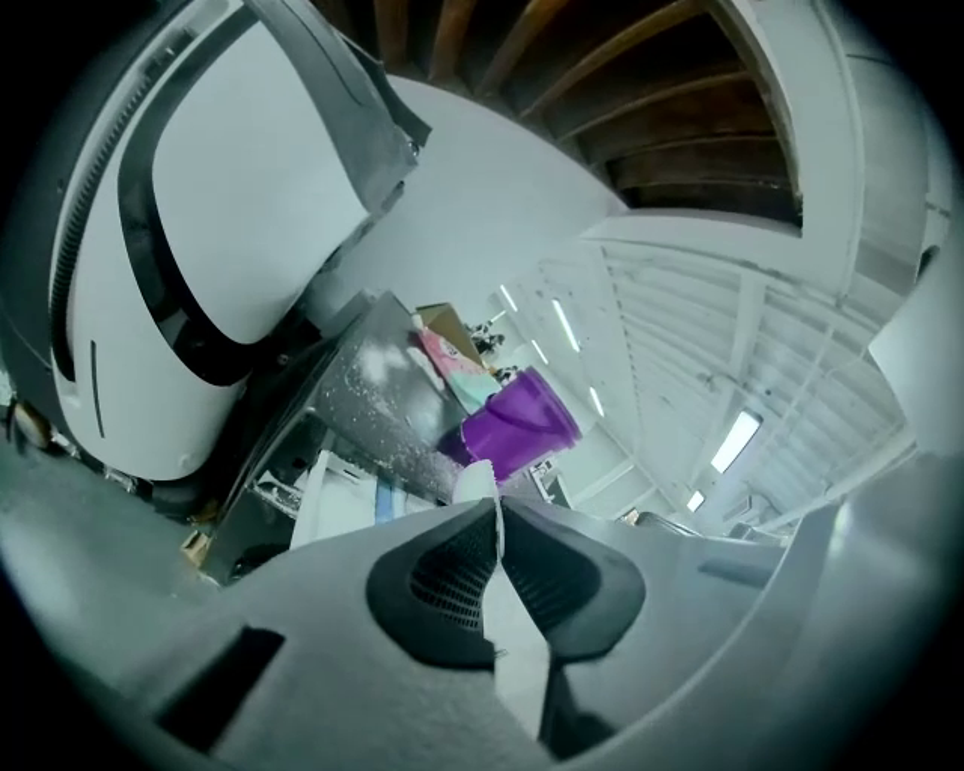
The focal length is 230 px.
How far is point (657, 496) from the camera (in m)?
4.43
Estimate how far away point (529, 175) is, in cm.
111.7
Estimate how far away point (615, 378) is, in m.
3.91
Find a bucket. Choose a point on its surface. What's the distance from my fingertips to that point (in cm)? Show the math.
Where the fingertips would meet: pixel (506, 491), depth: about 11.0 cm
Bucket: pixel (523, 422), depth: about 33.7 cm
Forward = object depth - fingertip depth = 33.7 - 11.0 = 22.7 cm
Right of the fingertips: about 4.2 cm
Down from the fingertips: about 0.1 cm
Total distance = sqrt(forward^2 + right^2 + down^2) = sqrt(22.7^2 + 4.2^2 + 0.1^2) = 23.1 cm
